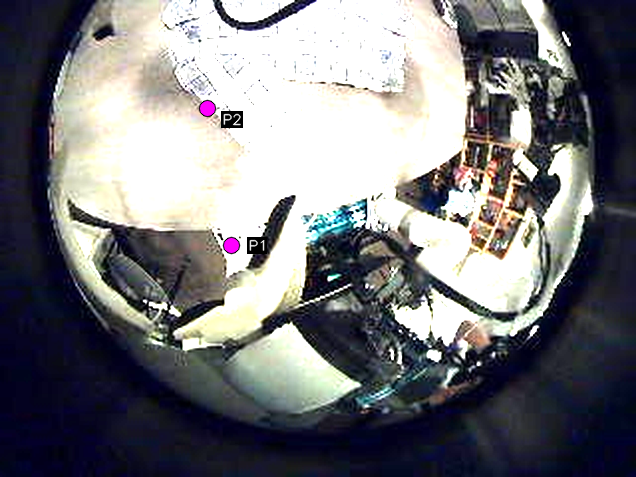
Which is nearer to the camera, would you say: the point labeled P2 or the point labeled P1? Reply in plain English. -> In the comparison between the point labeled P2 and the point labeled P1, the closer to the camera is the point labeled P2.
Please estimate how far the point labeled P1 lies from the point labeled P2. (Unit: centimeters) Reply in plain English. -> The direct distance between the point labeled P1 and the point labeled P2 works out to 30.9 cm.
